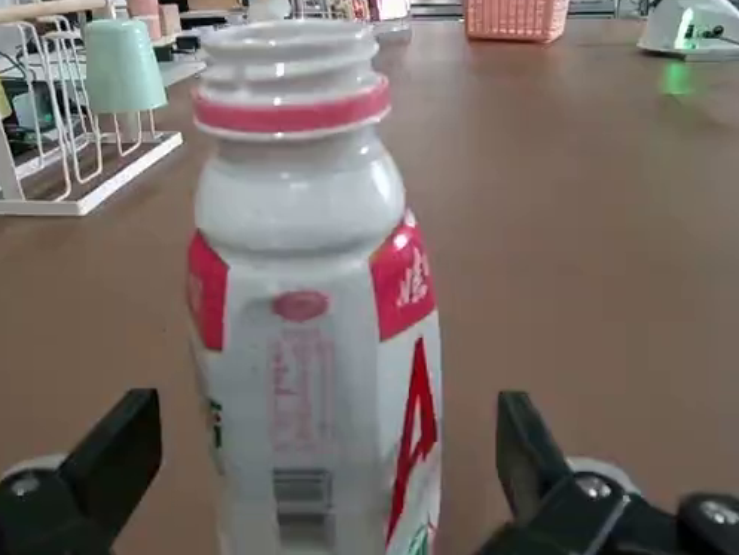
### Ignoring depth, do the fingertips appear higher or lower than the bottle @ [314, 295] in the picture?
Lower.

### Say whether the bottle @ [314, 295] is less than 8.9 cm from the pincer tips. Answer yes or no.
Yes.

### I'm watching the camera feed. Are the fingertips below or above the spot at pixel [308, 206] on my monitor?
Below.

